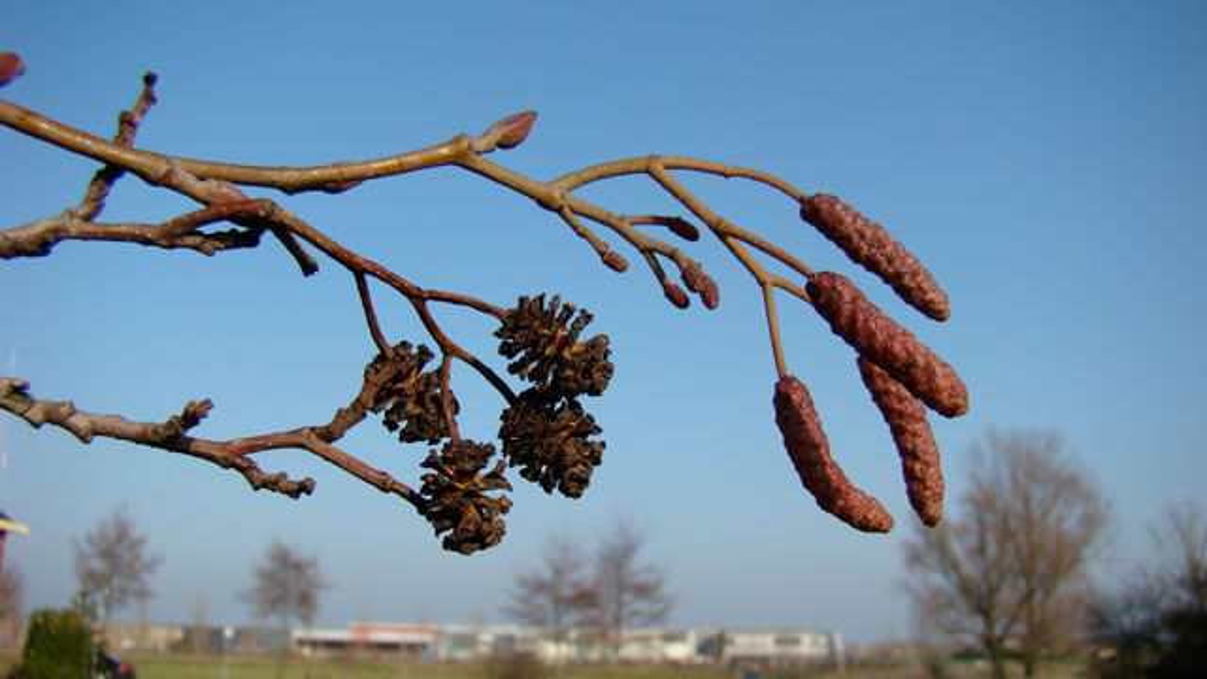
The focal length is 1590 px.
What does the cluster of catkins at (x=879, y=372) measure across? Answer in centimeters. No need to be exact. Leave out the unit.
3
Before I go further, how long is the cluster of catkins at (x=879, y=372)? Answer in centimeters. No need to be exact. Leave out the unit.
5
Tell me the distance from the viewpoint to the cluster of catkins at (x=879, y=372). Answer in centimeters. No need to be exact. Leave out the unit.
26
